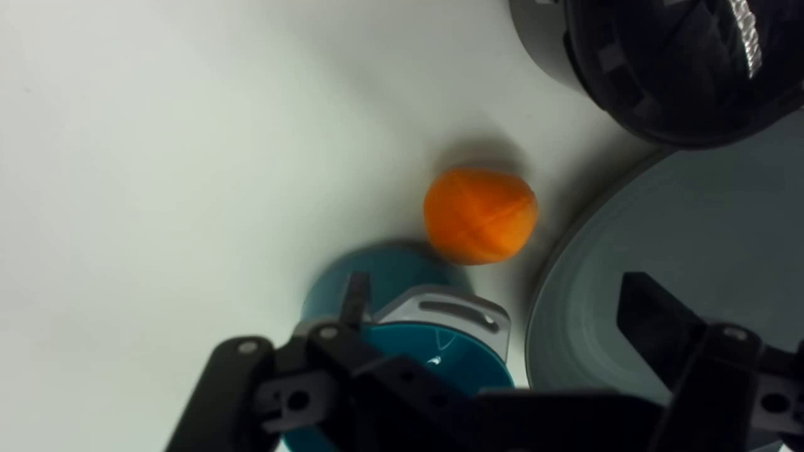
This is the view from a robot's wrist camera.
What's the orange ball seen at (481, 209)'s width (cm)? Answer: 5.8 centimetres.
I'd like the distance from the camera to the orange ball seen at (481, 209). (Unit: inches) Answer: 9.0 inches.
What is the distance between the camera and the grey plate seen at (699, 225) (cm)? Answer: 27.5 centimetres.
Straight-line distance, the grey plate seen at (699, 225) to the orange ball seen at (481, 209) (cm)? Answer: 14.5 centimetres.
